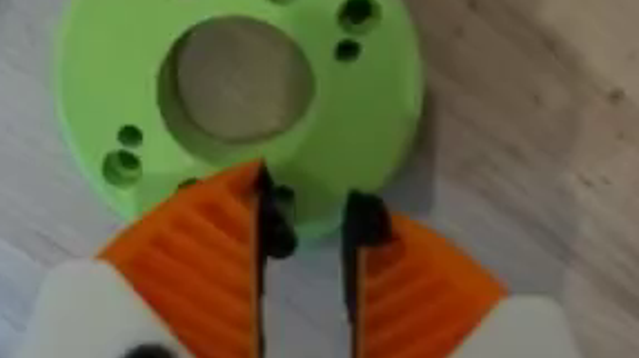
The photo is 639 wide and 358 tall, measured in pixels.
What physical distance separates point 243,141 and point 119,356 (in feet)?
0.229

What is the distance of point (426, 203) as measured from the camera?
222 mm

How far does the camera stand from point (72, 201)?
22.2cm

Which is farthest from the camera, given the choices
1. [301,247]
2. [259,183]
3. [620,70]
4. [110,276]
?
[301,247]

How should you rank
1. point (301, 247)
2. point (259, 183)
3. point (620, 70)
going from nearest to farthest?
point (259, 183) < point (620, 70) < point (301, 247)

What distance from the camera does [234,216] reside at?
0.174 meters

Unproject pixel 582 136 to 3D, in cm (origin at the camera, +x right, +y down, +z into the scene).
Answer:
(6.9, -1.1, 21.6)

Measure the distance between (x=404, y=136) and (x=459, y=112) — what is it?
0.94 inches

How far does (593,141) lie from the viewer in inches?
8.51

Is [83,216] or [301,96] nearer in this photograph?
[301,96]

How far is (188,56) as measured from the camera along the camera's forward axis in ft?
0.644

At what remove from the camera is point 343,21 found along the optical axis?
0.630 feet

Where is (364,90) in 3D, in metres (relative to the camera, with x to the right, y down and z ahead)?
(0.010, -0.021, 0.194)

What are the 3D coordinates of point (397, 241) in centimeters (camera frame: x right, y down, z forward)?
(1.7, 1.4, 17.9)

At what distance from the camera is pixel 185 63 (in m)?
0.196

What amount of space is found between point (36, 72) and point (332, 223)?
0.086m

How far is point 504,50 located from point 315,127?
53 millimetres

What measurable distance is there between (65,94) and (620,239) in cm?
15.1

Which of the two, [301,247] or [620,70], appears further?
[301,247]

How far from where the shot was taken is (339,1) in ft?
0.617

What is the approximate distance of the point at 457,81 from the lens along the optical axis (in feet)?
0.689

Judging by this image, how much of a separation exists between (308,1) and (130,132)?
0.054m

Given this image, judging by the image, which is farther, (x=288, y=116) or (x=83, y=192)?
(x=83, y=192)
